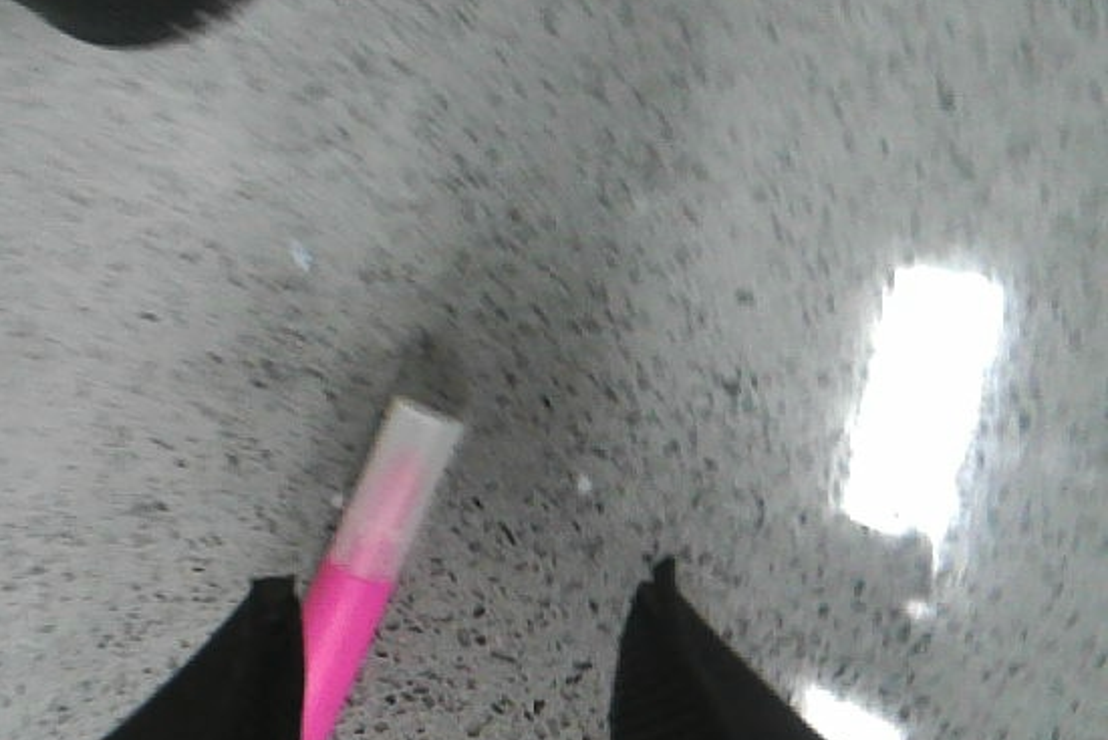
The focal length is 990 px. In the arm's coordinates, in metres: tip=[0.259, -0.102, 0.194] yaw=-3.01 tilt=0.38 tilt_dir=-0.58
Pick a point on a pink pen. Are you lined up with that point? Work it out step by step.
Pink pen: pixel (407, 460)
Where the gripper would land: (577, 495)
Offset right in the picture ≈ -0.033 m
Offset up in the picture ≈ 0.005 m
Picture right, in the arm's axes = (cos(yaw), sin(yaw)) = (cos(-3.01), sin(-3.01)) = (-0.991, -0.131)
Picture up, in the arm's axes = (-sin(yaw), cos(yaw)) = (0.131, -0.991)
Move = offset right · picture right + offset up · picture up = -0.033 · (-0.991, -0.131) + 0.005 · (0.131, -0.991) = (0.033, -0.001) m
Goal = tip + move = (0.259, -0.102) + (0.033, -0.001) = (0.292, -0.103) m
Length of the move = √(0.033² + (-0.001)²) = 0.033 m
Lined up (within 0.02 m)? 0.033 ≥ 0.02, so no
